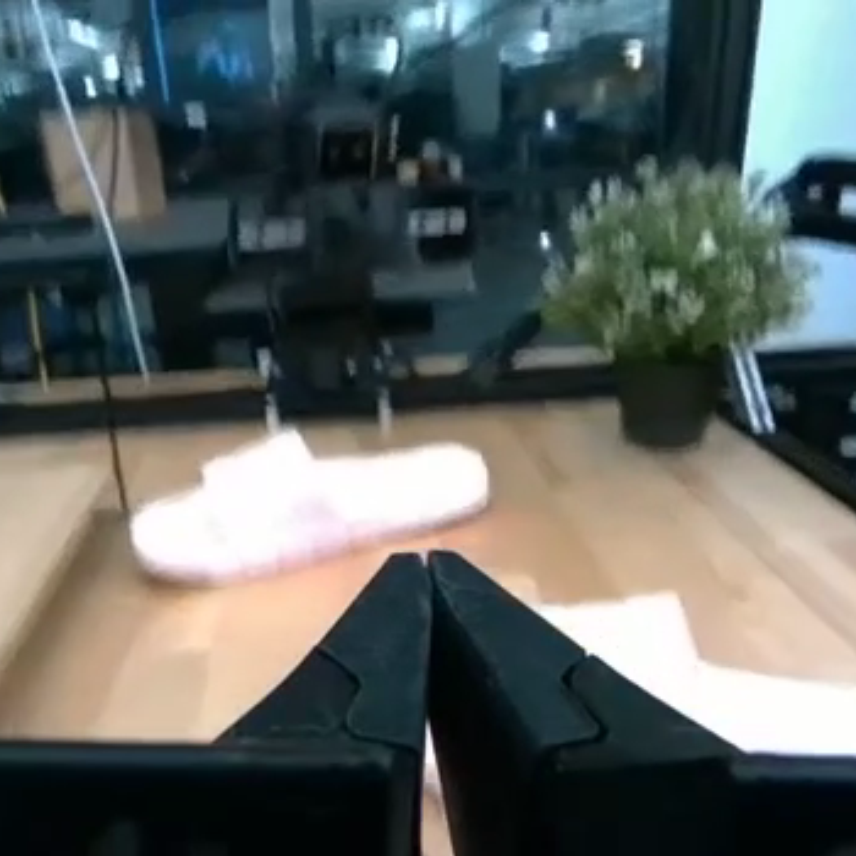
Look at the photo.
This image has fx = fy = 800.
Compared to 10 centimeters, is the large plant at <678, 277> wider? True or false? true
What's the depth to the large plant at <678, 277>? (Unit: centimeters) 57.3 centimeters.
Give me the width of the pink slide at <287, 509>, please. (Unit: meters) I'd say 0.097 meters.
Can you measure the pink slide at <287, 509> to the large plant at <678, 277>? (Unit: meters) About 0.328 meters.
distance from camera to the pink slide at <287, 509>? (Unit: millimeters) The camera is 524 millimeters from the pink slide at <287, 509>.
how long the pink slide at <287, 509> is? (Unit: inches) My estimate is 10.2 inches.
